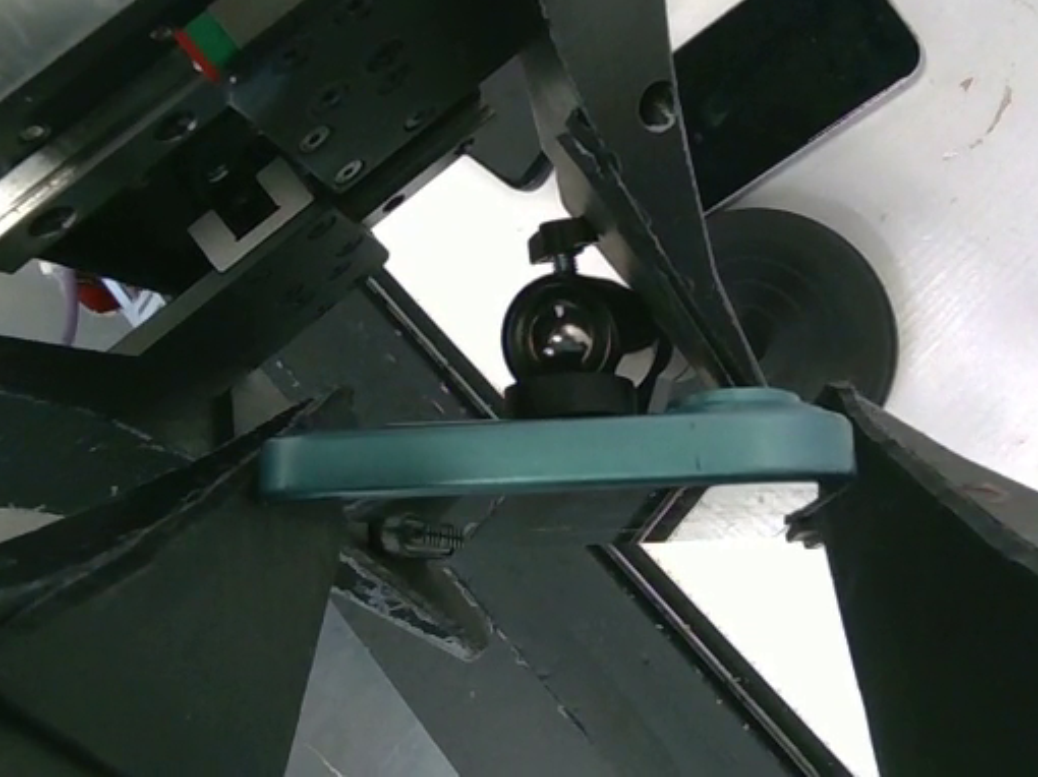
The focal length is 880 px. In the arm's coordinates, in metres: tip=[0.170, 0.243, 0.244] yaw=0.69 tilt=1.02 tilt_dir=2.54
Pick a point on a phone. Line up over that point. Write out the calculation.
Phone: pixel (806, 53)
Where the gripper would land: (587, 401)
Error right in the image ≈ -0.002 m
Error up in the image ≈ 0.135 m
Image right, in the arm's axes = (cos(yaw), sin(yaw)) = (cos(0.69), sin(0.69)) = (0.771, 0.637)
Image up, in the arm's axes = (-sin(yaw), cos(yaw)) = (-0.637, 0.771)
Move = error right × image right + error up × image up = -0.002 × (0.771, 0.637) + 0.135 × (-0.637, 0.771) = (-0.088, 0.103) m
New position = tip + move = (0.170, 0.243) + (-0.088, 0.103) = (0.082, 0.346) m
Distance to move = √((-0.088)² + 0.103²) = 0.135 m
Already lined up (within 0.02 m)? 0.135 ≥ 0.02, so no
